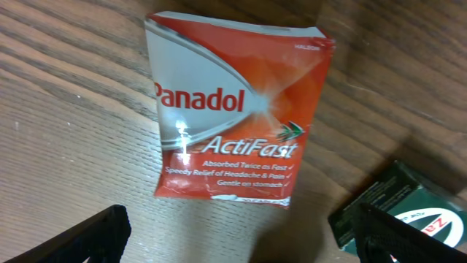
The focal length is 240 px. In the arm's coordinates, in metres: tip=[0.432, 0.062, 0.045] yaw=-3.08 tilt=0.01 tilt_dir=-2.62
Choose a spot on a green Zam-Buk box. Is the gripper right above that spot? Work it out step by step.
Green Zam-Buk box: at (403, 193)
Spot straight below the gripper: (233, 184)
Error right in the image: about 0.099 m
Error up in the image: about -0.018 m
Image right, in the arm's axes = (cos(yaw), sin(yaw)) = (cos(-3.08), sin(-3.08)) = (-0.998, -0.062)
Image up, in the arm's axes = (-sin(yaw), cos(yaw)) = (0.062, -0.998)
Move = error right * image right + error up * image up = 0.099 * (-0.998, -0.062) + (-0.018) * (0.062, -0.998) = (-0.100, 0.012) m
Target = tip + move = (0.432, 0.062) + (-0.100, 0.012) = (0.332, 0.074) m
Length of the move = sqrt((-0.100)^2 + 0.012^2) = 0.101 m
Lined up (within 0.02 m)? 0.101 >= 0.02, so no
